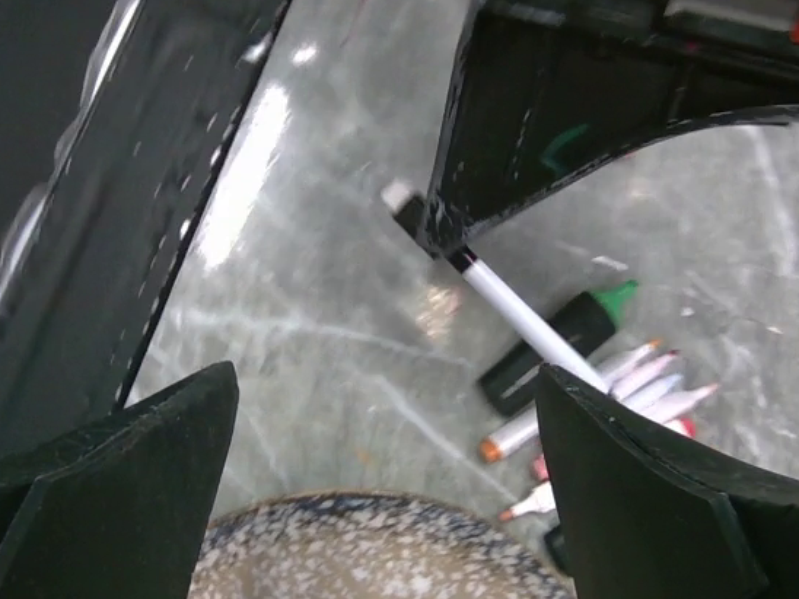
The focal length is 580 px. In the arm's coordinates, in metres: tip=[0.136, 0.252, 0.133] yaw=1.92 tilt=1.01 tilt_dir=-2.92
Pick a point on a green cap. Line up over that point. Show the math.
Green cap: pixel (611, 299)
Going straight down, the gripper lands at: (340, 378)
Gap right in the image ≈ 0.134 m
Gap up in the image ≈ 0.041 m
Image right, in the arm's axes = (cos(yaw), sin(yaw)) = (cos(1.92), sin(1.92)) = (-0.342, 0.940)
Image up, in the arm's axes = (-sin(yaw), cos(yaw)) = (-0.940, -0.342)
Move = gap right × image right + gap up × image up = 0.134 × (-0.342, 0.940) + 0.041 × (-0.940, -0.342) = (-0.084, 0.112) m
Goal = tip + move = (0.136, 0.252) + (-0.084, 0.112) = (0.052, 0.364) m
Length of the move = √((-0.084)² + 0.112²) = 0.140 m
Lined up to begin with (within 0.02 m)? 0.140 ≥ 0.02, so no
